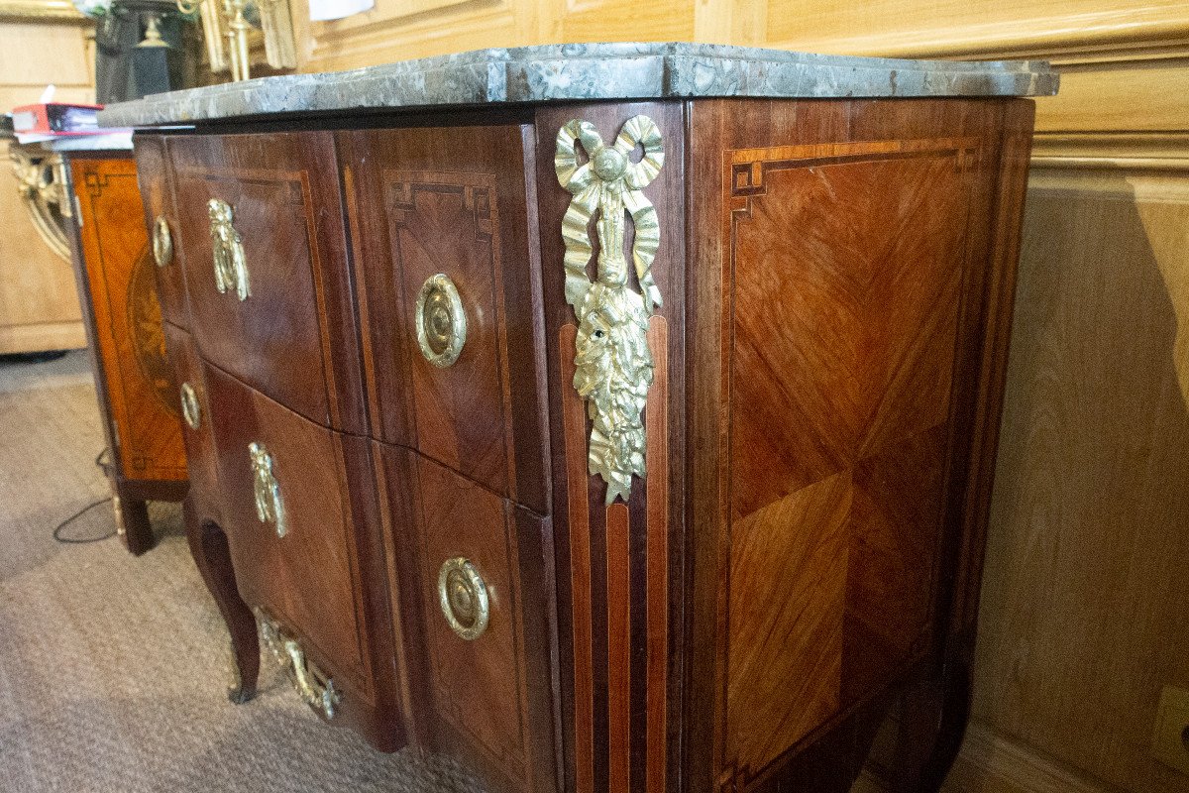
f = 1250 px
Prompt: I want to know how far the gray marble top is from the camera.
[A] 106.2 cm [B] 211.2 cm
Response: A

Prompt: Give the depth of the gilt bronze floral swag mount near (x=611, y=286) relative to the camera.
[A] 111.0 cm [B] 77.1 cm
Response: A

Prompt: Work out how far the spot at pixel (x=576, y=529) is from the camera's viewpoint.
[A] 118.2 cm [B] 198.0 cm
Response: A

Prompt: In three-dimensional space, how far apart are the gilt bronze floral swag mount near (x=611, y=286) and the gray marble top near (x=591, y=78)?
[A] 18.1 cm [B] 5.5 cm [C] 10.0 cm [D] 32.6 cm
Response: A

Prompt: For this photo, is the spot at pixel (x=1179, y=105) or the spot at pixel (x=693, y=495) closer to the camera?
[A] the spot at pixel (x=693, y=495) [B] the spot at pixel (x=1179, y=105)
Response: A

